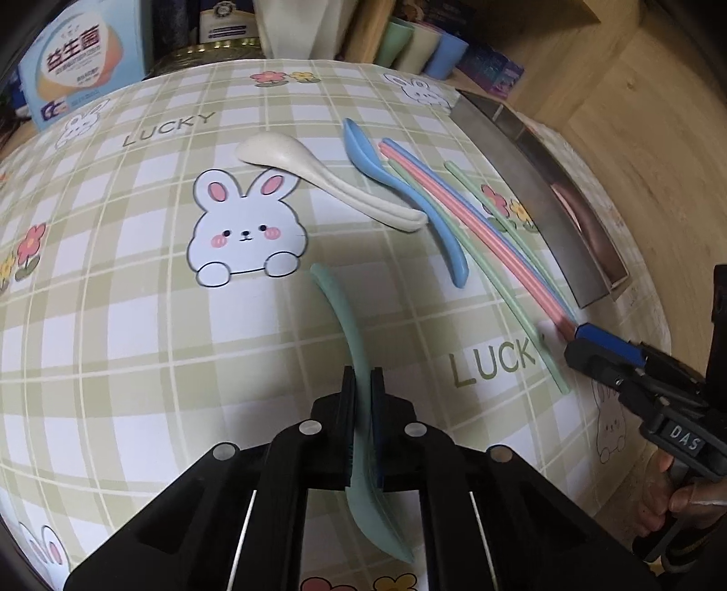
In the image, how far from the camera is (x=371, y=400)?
0.351 ft

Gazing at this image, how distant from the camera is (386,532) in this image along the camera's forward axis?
0.275ft

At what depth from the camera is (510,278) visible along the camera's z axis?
19.0 cm

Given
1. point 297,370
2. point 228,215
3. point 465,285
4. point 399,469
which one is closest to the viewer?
point 399,469

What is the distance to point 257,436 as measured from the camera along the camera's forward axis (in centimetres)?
11.0

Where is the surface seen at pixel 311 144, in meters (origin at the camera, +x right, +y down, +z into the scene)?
(-0.039, -0.125, 0.193)

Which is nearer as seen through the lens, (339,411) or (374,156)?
(339,411)

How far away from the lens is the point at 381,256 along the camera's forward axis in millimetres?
165

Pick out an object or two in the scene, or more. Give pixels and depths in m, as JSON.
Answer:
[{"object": "white spoon", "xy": [317, 177], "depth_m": 0.168}, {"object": "green spoon", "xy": [347, 317], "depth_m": 0.135}]

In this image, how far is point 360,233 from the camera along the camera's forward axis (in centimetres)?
16.8

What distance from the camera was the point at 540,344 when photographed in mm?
173

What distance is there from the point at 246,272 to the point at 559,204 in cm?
25.4

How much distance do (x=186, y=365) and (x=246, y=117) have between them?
0.210 metres

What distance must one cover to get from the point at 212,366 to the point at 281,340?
0.121 ft

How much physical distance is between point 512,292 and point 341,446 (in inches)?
6.48

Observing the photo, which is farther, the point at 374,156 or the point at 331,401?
the point at 374,156

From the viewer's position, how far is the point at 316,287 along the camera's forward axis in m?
0.147

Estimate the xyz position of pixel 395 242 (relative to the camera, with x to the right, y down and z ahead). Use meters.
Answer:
(0.021, -0.037, 0.172)
